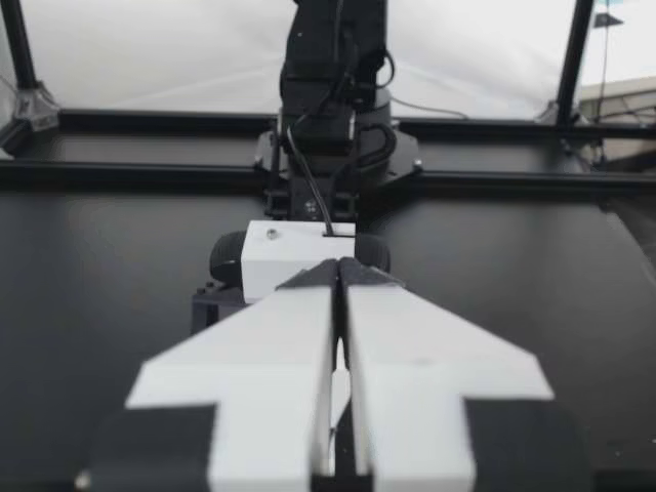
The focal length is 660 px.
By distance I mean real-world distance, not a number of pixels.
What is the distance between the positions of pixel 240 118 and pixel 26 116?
0.290m

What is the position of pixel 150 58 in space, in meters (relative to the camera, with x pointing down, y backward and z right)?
(-0.280, -0.994, -0.301)

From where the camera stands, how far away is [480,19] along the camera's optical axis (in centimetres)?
97.4

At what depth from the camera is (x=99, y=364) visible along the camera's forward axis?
51.3cm

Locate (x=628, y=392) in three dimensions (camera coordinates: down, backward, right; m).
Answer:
(0.114, -0.498, 0.214)

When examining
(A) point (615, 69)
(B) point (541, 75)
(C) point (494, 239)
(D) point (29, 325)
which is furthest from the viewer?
(A) point (615, 69)

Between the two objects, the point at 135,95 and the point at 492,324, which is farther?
the point at 135,95

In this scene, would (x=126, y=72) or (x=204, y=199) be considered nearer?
(x=204, y=199)

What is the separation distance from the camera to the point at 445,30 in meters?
1.001

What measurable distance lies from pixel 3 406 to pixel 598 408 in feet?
1.428

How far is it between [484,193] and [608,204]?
0.457 feet

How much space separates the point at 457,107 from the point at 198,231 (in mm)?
464

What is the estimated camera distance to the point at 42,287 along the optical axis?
59.3 centimetres

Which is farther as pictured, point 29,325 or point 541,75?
point 541,75

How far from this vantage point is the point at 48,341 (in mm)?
533

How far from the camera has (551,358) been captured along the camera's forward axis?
0.528 meters

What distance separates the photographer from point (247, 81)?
3.397 ft

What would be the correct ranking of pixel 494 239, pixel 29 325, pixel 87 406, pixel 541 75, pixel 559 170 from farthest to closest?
1. pixel 541 75
2. pixel 559 170
3. pixel 494 239
4. pixel 29 325
5. pixel 87 406

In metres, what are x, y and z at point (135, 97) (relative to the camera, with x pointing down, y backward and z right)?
(-0.224, -1.012, -0.329)

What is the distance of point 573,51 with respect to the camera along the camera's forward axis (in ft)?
2.816

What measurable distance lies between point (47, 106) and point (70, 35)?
0.119 metres

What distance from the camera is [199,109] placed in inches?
38.52

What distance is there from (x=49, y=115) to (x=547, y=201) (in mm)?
671
